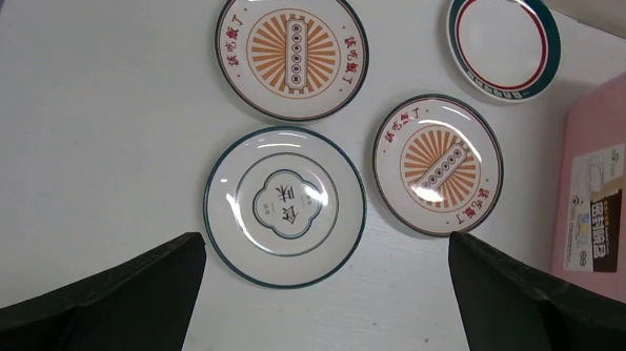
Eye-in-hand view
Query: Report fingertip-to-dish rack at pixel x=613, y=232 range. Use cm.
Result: Roughly 43.2cm.
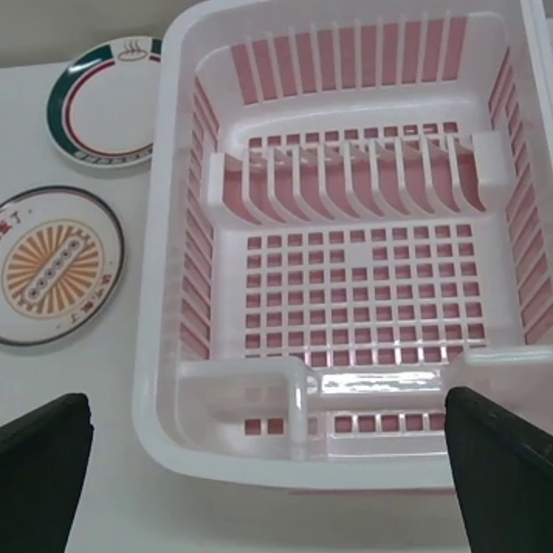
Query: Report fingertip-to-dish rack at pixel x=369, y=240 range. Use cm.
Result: Roughly 44.8cm.
